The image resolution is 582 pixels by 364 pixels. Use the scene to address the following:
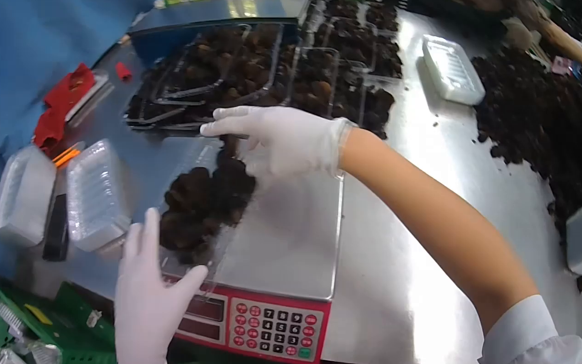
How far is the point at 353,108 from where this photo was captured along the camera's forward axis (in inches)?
20.54

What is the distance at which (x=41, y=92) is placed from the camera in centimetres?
60.5

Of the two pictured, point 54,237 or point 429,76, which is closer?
point 54,237

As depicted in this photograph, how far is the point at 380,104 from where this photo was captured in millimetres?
549

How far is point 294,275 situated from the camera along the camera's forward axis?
32.1 centimetres

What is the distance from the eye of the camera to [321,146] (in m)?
0.25

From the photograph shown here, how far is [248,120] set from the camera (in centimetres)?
27.5

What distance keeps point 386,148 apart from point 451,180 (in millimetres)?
330

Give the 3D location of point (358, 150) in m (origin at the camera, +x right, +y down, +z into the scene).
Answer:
(0.058, -0.028, 0.239)

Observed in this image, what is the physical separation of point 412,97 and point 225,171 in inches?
19.04

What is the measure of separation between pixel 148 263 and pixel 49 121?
0.78 metres

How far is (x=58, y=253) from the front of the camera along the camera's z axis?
452 mm

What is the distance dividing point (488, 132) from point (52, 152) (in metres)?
1.18

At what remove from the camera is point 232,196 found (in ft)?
1.22

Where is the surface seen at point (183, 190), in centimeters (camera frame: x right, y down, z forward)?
(-13.5, 0.9, 33.5)

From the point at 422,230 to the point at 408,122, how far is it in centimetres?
39.4

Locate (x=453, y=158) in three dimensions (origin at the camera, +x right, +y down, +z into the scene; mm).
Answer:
(337, -55, 515)

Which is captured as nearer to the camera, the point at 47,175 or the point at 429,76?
the point at 47,175

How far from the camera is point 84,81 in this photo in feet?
2.37

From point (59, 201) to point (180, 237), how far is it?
0.50 meters
